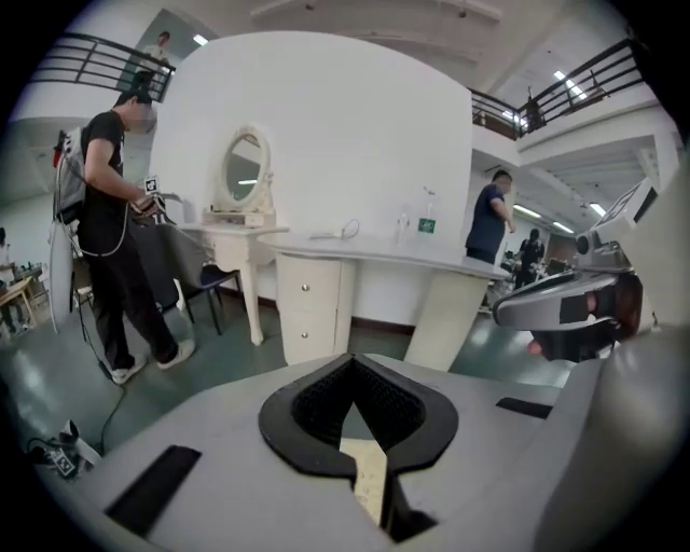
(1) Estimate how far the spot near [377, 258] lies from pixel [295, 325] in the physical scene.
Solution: About 446 mm, straight-line.
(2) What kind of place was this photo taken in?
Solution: It was taken inside a large indoor room with a railed upper level.
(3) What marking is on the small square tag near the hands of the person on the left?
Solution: It has a black and white square pattern, like a printed code marker.
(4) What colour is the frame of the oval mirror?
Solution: The mirror's frame is cream.
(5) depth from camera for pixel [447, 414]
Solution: Roughly 49 mm.
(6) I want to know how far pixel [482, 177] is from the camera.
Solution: The camera is 2844 mm from pixel [482, 177].
